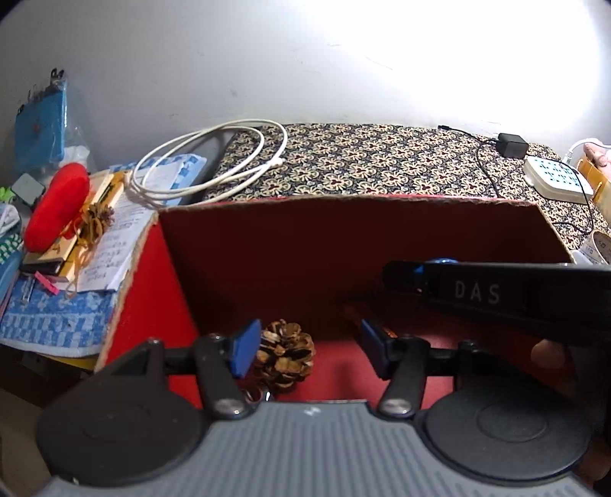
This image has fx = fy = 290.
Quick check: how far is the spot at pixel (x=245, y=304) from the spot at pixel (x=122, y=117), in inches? 22.1
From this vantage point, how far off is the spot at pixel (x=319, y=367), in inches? 9.1
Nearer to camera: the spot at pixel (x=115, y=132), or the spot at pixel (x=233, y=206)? spot at pixel (x=233, y=206)
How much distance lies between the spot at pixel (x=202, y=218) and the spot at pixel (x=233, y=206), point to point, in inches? 1.0
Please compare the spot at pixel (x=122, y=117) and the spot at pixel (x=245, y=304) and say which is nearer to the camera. spot at pixel (x=245, y=304)
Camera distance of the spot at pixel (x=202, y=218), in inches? 7.2
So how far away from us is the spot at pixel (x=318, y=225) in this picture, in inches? 7.7
